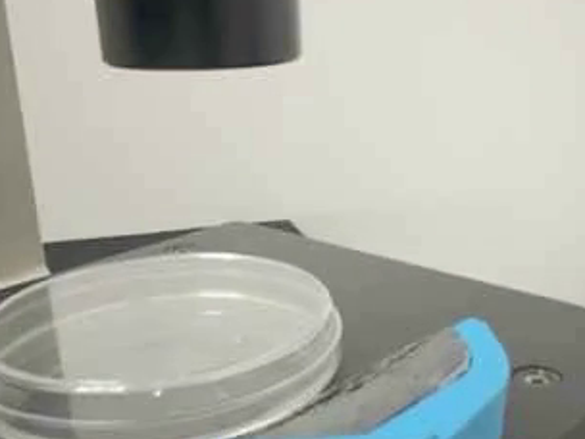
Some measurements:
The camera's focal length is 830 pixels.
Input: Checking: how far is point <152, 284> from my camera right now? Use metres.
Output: ~0.233 m
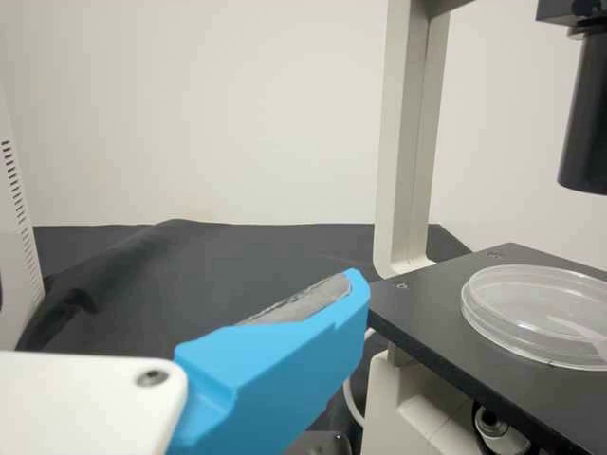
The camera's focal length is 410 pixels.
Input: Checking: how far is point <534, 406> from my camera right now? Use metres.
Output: ~0.169 m
